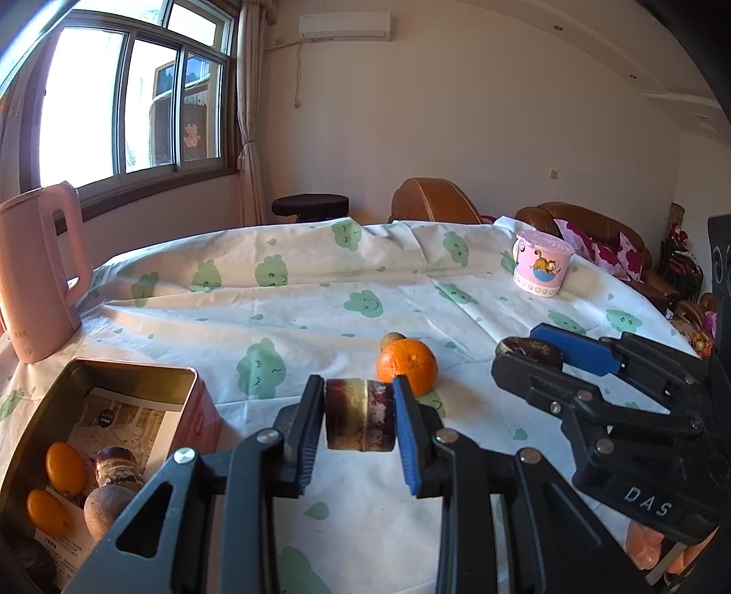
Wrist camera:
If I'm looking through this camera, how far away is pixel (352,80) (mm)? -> 1791 mm.
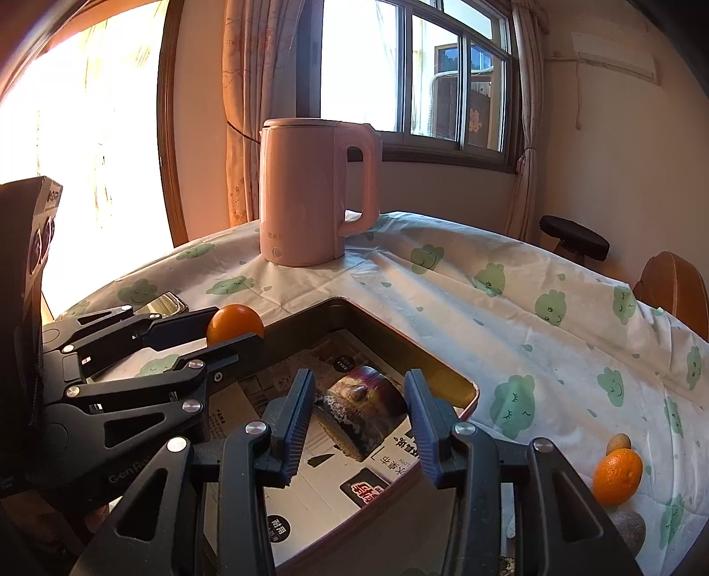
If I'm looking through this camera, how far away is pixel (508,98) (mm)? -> 1433 mm.
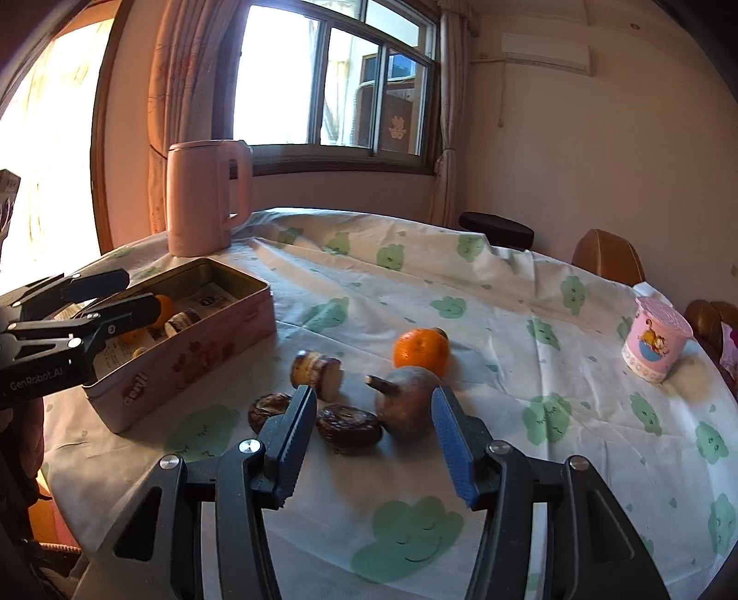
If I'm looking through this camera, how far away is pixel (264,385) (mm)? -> 209 mm.
